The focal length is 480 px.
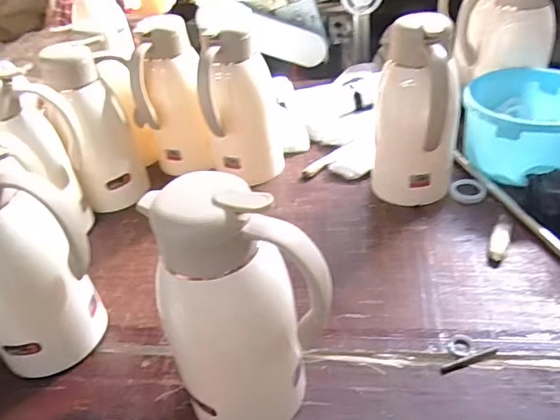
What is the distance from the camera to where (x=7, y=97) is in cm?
67.9

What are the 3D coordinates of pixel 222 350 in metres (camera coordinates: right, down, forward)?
(-0.056, 0.136, 0.462)

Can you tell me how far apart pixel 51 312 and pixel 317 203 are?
1.452ft

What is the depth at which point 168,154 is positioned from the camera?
0.92 m

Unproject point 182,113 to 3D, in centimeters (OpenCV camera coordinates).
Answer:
(-17.8, -17.6, 87.5)

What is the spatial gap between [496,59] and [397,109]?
30.9 cm

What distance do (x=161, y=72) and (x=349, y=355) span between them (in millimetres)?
577

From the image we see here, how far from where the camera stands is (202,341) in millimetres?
451

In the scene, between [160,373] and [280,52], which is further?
[280,52]

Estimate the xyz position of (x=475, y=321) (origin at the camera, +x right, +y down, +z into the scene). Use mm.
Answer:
(246, 140, 603)

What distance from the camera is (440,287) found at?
65.1 cm

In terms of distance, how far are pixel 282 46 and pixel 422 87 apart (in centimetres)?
62.1

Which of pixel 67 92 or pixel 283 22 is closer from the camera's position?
pixel 67 92

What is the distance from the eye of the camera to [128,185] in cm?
86.0

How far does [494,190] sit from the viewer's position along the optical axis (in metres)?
0.79

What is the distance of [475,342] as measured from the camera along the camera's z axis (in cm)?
57.6

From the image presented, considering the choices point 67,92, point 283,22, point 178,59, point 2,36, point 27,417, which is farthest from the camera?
point 2,36

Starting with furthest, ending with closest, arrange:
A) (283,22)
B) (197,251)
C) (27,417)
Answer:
(283,22), (27,417), (197,251)

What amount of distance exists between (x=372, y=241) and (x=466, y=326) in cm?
19.2

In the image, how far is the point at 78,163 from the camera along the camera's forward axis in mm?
766

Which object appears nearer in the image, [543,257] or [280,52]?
[543,257]

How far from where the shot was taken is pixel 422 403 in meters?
0.53

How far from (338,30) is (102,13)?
28.68 inches
